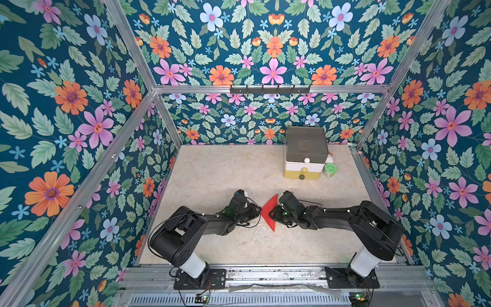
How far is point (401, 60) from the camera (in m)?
0.856
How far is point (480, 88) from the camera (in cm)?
58.0
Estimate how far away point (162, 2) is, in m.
0.694
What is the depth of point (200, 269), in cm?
63.0
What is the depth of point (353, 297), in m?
0.723
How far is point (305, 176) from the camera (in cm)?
103.1
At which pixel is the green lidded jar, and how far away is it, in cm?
(330, 169), 104.5 cm
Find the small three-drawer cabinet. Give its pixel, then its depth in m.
(306, 151), 0.918 m
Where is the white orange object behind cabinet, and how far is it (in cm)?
(330, 159), 110.4 cm
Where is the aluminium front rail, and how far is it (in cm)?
(138, 281), 76.5 cm
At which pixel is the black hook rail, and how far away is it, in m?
(277, 90), 0.936 m
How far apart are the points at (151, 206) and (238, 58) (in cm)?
84.5
